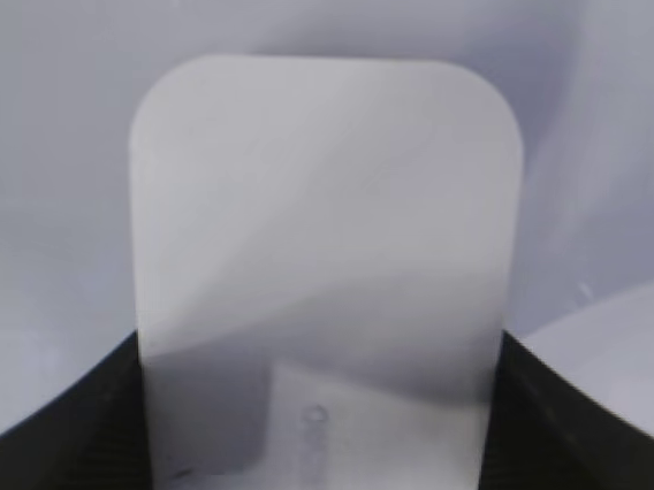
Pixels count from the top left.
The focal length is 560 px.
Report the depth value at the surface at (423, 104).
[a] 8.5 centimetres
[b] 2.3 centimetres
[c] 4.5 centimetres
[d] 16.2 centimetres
a
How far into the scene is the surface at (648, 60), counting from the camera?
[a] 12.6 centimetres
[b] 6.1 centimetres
a
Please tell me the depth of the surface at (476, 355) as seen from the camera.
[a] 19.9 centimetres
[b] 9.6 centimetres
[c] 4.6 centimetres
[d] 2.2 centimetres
b
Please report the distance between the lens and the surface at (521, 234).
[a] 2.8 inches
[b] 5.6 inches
b
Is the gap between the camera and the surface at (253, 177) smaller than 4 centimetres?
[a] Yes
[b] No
b
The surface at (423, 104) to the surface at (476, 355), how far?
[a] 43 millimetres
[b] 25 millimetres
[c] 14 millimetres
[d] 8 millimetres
a
